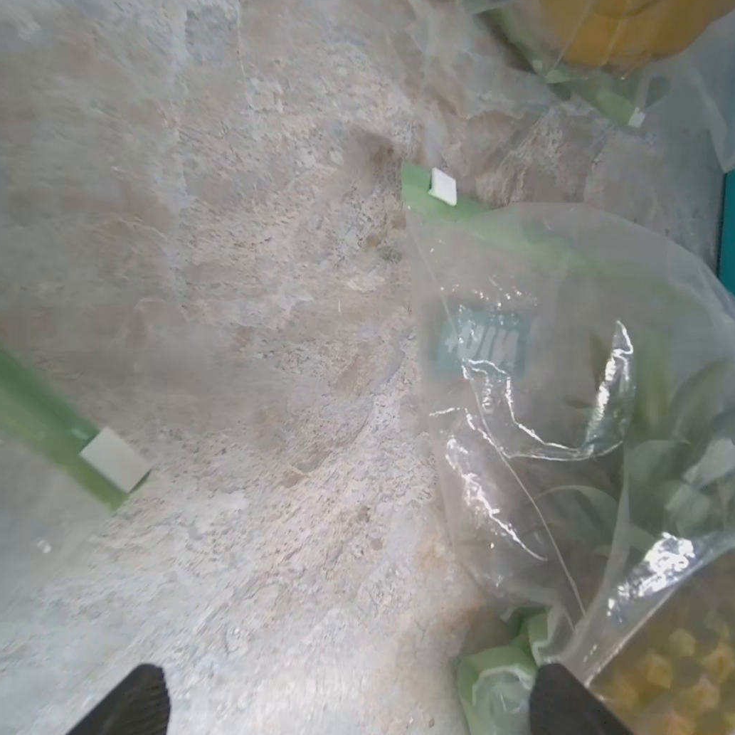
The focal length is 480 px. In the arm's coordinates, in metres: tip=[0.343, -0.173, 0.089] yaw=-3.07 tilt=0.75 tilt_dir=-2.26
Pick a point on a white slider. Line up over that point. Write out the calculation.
White slider: at (444, 183)
Where the gripper would land: (233, 582)
Offset right in the image ≈ 0.086 m
Offset up in the image ≈ 0.143 m
Image right, in the arm's axes = (cos(yaw), sin(yaw)) = (cos(-3.07), sin(-3.07)) = (-0.997, -0.072)
Image up, in the arm's axes = (-sin(yaw), cos(yaw)) = (0.072, -0.997)
Move = offset right * image right + offset up * image up = 0.086 * (-0.997, -0.072) + 0.143 * (0.072, -0.997) = (-0.075, -0.149) m
Target = tip + move = (0.343, -0.173) + (-0.075, -0.149) = (0.268, -0.322) m
Length of the move = sqrt((-0.075)^2 + (-0.149)^2) = 0.167 m
Lined up already (within 0.02 m)? 0.167 >= 0.02, so no
